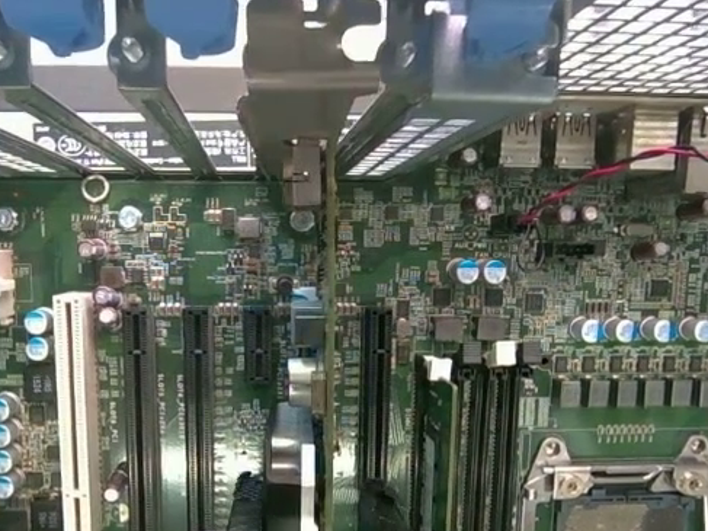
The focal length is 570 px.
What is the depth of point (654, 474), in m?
0.211
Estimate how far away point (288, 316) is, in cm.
20.0
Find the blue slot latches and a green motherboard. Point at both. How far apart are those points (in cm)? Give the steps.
Blue slot latches: pixel (55, 0), depth: about 7.1 cm
Green motherboard: pixel (186, 256), depth: about 19.7 cm
Gap in the image plane: about 1.9 cm
Depth gap = 19.7 - 7.1 = 12.6 cm
Total distance = sqrt(gap in the image plane^2 + depth gap^2) = sqrt(1.9^2 + 12.6^2) = 12.7 cm
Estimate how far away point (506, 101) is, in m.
0.089
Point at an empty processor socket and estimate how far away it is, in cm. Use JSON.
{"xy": [614, 490], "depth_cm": 21.2}
